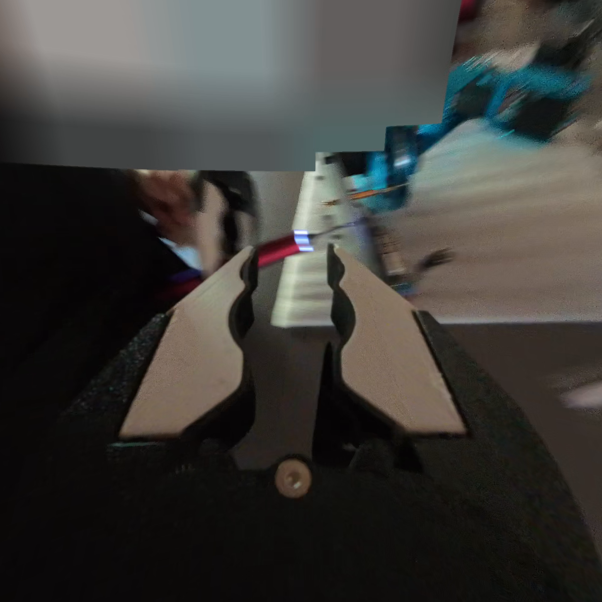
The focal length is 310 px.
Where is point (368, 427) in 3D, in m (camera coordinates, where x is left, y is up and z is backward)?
(-0.015, -0.027, -0.070)

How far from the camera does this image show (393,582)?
4.4 cm

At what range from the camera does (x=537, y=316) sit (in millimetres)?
259

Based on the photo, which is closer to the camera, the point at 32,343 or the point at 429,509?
the point at 429,509

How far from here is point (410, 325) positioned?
0.293 feet

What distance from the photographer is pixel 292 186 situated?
473mm

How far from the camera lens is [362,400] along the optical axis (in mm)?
70

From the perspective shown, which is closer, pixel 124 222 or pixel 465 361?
pixel 465 361

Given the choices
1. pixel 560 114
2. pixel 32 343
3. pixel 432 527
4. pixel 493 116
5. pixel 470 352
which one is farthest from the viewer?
pixel 493 116

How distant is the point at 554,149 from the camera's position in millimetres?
322

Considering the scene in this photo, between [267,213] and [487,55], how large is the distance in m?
0.40

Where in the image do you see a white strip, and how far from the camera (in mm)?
(307, 286), 363 mm

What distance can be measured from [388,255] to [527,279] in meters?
0.14

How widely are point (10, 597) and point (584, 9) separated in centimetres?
71.9

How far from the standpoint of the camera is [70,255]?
0.24 m

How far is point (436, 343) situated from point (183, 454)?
0.217 ft

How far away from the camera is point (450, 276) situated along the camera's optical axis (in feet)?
0.99

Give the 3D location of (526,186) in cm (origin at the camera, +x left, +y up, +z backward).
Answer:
(-23.2, 11.9, -31.5)
